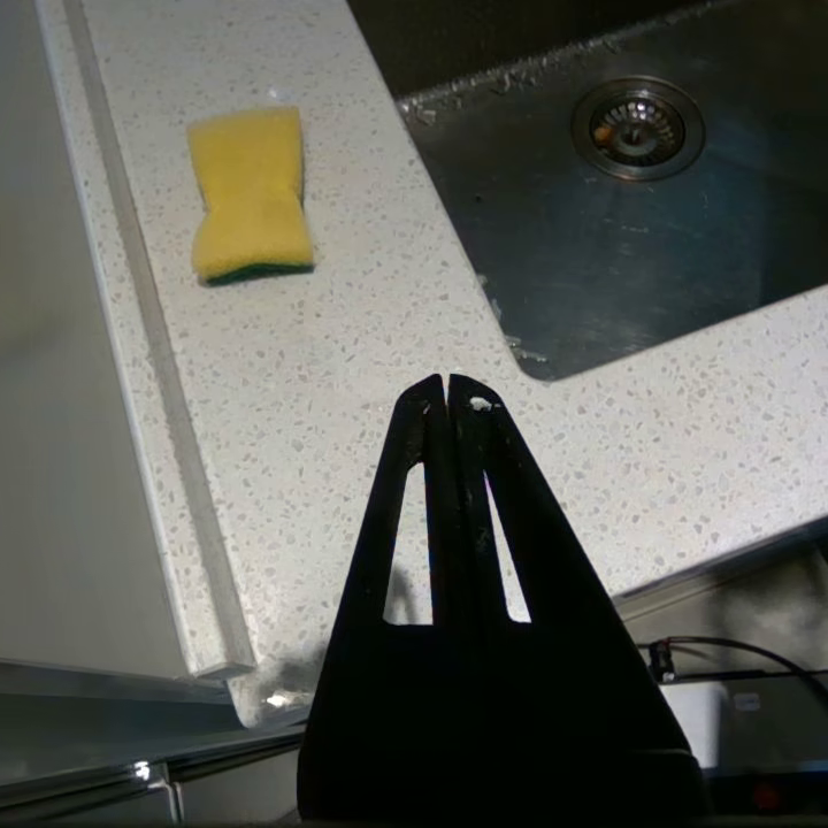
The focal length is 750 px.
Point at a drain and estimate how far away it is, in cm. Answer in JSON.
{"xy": [639, 122], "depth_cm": 68.8}
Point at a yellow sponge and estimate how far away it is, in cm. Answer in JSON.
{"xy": [245, 145], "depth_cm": 37.9}
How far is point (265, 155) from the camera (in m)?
0.375
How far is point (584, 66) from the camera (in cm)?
71.8
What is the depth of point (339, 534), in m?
0.325
